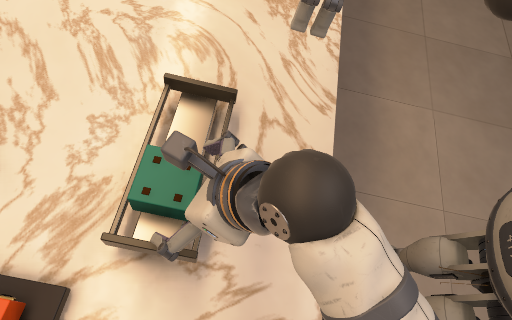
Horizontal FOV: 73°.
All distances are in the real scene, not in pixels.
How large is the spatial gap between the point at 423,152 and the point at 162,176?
1.663 metres

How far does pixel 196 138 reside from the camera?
0.526m

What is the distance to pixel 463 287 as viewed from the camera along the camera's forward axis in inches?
58.17

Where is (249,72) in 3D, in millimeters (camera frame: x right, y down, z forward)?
(-12, -162, 637)

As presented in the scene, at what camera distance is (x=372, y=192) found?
1.622 metres

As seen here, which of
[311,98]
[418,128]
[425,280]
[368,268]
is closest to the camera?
[368,268]

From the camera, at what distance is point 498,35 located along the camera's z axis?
91.95 inches

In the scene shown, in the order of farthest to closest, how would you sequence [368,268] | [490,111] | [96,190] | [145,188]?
[490,111] → [96,190] → [145,188] → [368,268]

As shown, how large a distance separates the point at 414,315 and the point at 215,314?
29.0cm

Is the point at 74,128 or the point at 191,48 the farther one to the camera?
the point at 191,48

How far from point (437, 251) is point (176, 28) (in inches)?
32.08

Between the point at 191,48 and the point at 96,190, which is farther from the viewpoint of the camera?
the point at 191,48

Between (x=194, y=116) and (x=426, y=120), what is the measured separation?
1696 mm

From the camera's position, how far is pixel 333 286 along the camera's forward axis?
0.219 meters

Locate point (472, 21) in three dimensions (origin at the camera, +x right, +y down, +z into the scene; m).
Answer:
(1.490, -0.953, 2.362)

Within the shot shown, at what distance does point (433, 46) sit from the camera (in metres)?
2.177

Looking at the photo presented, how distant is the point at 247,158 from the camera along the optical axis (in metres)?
0.320

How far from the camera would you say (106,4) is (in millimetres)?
659

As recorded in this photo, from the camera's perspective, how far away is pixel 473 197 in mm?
1698

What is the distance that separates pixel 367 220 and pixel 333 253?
37 millimetres

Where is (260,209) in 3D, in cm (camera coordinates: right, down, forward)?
(0.3, 3.4, 23.6)

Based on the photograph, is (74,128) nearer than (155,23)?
Yes

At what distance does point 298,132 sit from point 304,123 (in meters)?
0.023
